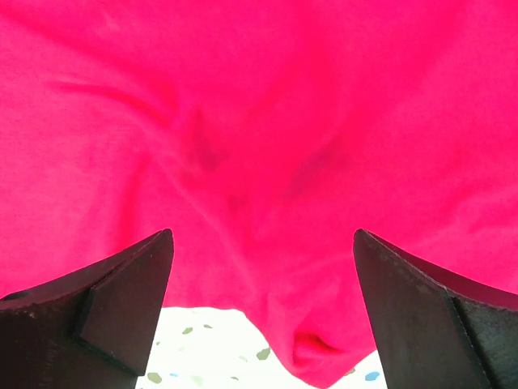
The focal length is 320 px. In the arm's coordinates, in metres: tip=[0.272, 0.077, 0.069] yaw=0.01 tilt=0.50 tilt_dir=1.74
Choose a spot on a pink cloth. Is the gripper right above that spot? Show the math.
Pink cloth: pixel (265, 129)
Spot straight below the gripper: (271, 194)
Gap right in the picture ~ -0.004 m
Gap up in the picture ~ 0.041 m
Picture right, in the arm's axes = (cos(yaw), sin(yaw)) = (cos(0.01), sin(0.01)) = (1.000, 0.010)
Picture up, in the arm's axes = (-sin(yaw), cos(yaw)) = (-0.010, 1.000)
Move = gap right * picture right + gap up * picture up = -0.004 * (1.000, 0.010) + 0.041 * (-0.010, 1.000) = (-0.004, 0.041) m
Goal = tip + move = (0.272, 0.077) + (-0.004, 0.041) = (0.268, 0.118) m
Distance to move = sqrt((-0.004)**2 + 0.041**2) = 0.041 m
Lined up (within 0.02 m)? 0.041 >= 0.02, so no
